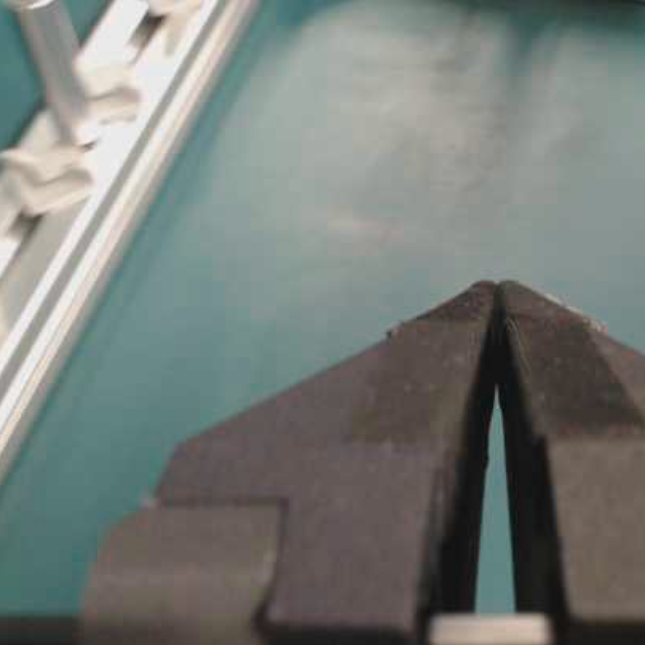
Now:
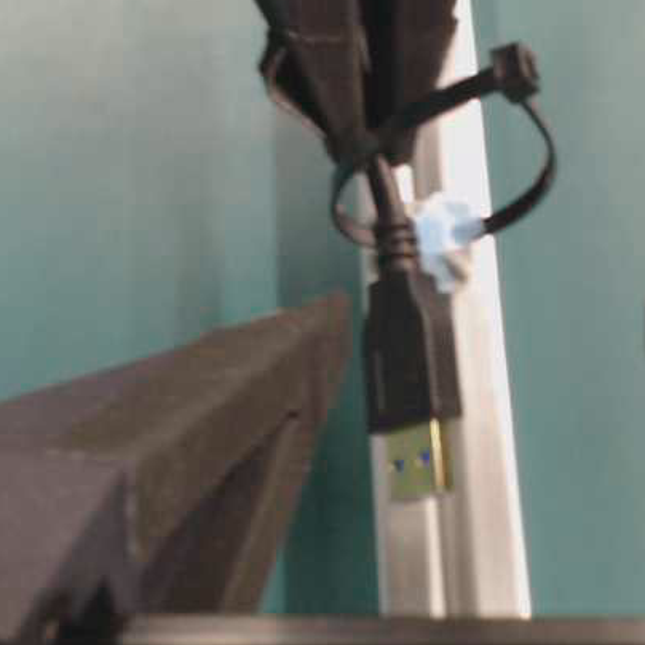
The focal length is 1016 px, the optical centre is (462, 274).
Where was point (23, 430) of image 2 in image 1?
on the gripper
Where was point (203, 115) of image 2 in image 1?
out of view
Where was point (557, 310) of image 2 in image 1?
out of view
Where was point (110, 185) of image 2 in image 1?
out of view
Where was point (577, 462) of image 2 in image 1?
out of view
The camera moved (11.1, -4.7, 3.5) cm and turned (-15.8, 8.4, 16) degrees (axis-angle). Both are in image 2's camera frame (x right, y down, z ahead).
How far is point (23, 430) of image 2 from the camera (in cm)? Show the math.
In image 1: it moves with the camera, so can't triangulate
Depth by eye ≈ 8.5 cm
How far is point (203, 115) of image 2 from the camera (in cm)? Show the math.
In image 1: out of view, so can't triangulate
Depth by eye ≈ 26.2 cm
